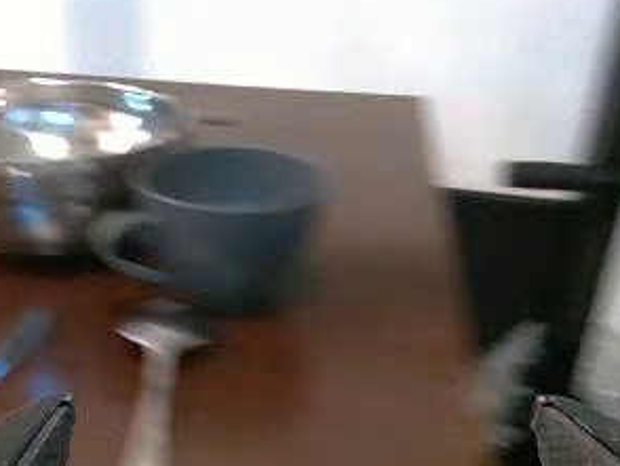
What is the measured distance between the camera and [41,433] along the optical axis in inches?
3.63

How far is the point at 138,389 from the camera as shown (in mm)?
355

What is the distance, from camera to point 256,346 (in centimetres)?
39.6

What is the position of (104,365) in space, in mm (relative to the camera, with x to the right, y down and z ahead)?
(-92, 59, 370)

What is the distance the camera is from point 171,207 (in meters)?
0.40

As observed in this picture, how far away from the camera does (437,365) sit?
400mm

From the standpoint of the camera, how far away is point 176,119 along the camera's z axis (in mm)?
539

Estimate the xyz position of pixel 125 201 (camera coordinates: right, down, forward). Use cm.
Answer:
(-9.7, -1.7, 44.6)

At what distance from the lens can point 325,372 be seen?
0.38 meters

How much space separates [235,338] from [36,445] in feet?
1.03

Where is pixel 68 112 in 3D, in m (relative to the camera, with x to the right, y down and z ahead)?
(-0.159, -0.079, 0.555)

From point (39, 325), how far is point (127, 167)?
0.10m

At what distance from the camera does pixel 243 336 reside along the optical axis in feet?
1.33

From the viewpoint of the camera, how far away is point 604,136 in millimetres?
861
